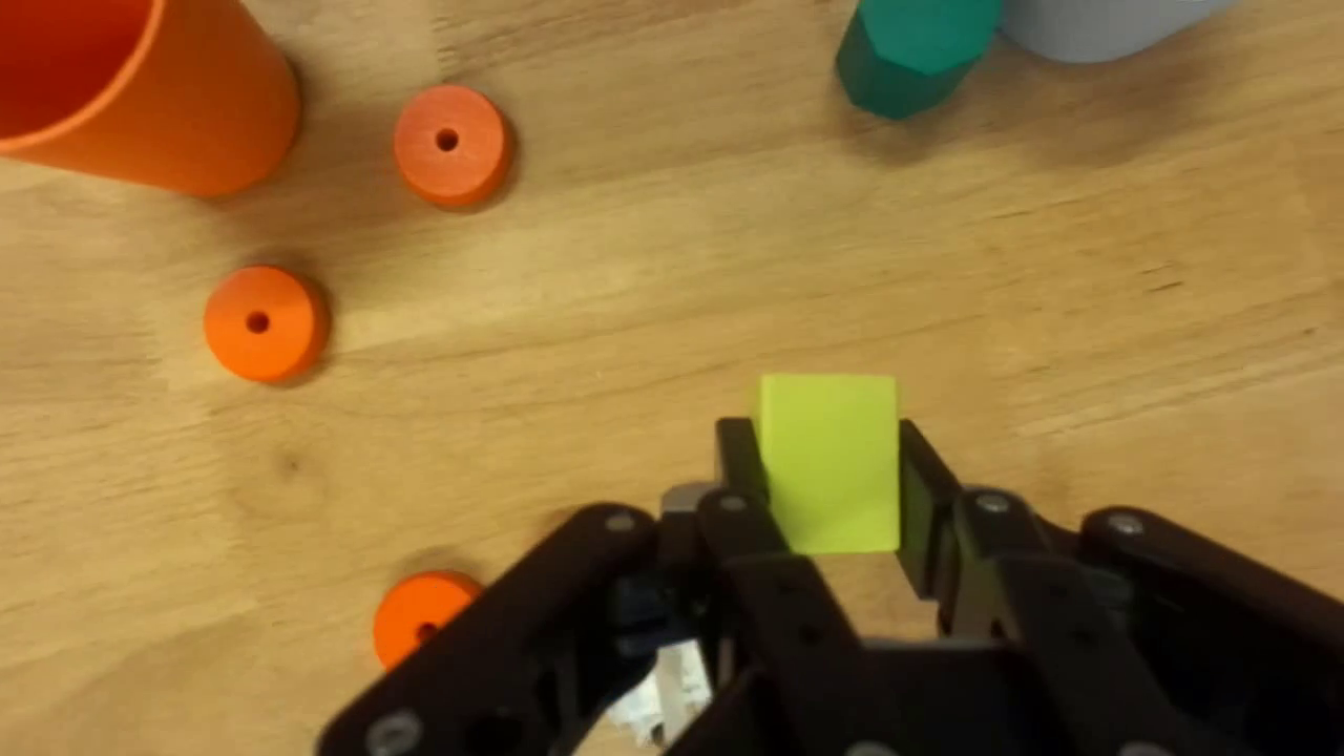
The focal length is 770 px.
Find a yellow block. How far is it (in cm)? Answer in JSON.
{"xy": [830, 463], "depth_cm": 15.2}
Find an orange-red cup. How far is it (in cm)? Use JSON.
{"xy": [201, 105], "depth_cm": 19.4}
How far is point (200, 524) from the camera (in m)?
0.253
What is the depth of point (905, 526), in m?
0.148
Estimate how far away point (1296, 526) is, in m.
0.248
